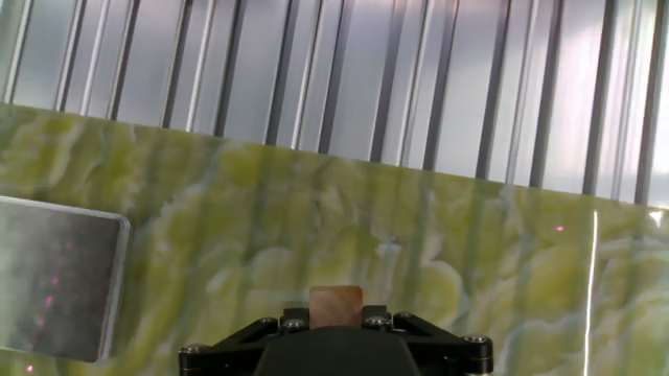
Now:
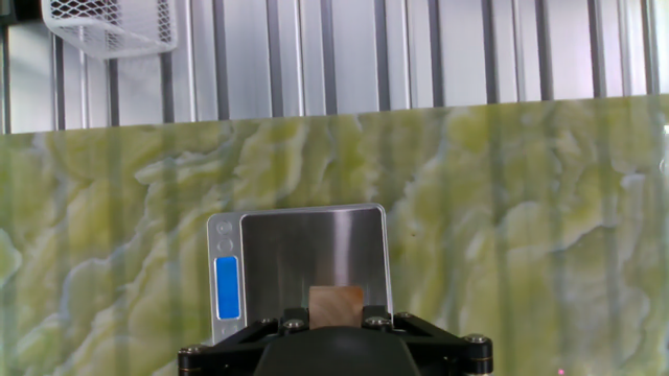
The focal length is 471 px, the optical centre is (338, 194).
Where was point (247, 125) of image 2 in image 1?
[26, 113]
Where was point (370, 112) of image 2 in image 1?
[148, 125]
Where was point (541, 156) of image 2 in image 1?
[304, 206]
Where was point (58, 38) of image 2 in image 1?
out of view
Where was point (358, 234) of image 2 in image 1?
[95, 242]
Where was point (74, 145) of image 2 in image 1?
out of view
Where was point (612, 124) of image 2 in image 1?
[380, 191]
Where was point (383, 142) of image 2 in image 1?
[153, 158]
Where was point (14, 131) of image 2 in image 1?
out of view
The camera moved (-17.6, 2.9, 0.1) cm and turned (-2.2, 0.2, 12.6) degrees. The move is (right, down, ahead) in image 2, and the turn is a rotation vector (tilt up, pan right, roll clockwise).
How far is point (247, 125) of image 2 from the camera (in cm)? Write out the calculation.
In image 1: (26, 113)
Lens distortion: small
Without the rotation = (26, 113) rotated by (2.2, -0.2, -12.6) degrees = (10, 165)
Parallax in x = 10 − 247 = -237 px
Pixels from centre = 10 − 338 = -328 px
Depth = (focal length × move right − pixels from centre × move ahead) / parallax = (471 × (-17.6) − (-328) × 0.1) / (-237) = (-8289.6 − (-32.8)) / (-237) = -8256.8 / (-237) = 34.8 cm
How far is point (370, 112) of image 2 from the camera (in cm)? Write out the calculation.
In image 1: (148, 125)
Lens distortion: small
Without the rotation = (148, 125) rotated by (2.2, -0.2, -12.6) degrees = (133, 150)
Parallax in x = 133 − 370 = -237 px
Pixels from centre = 133 − 338 = -205 px
Depth = (focal length × move right − pixels from centre × move ahead) / parallax = (471 × (-17.6) − (-205) × 0.1) / (-237) = (-8289.6 − (-20.5)) / (-237) = -8269.1 / (-237) = 34.9 cm
